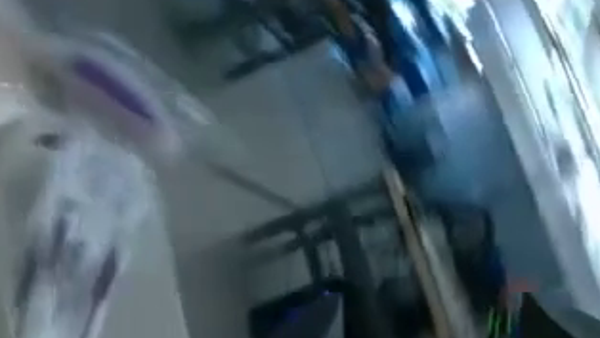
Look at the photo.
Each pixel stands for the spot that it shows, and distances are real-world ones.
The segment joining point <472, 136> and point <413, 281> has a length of 0.90 metres.
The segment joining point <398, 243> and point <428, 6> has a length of 1.43 metres.
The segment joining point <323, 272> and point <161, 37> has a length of 1.43 metres.
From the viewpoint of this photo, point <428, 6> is 3.60 metres away.
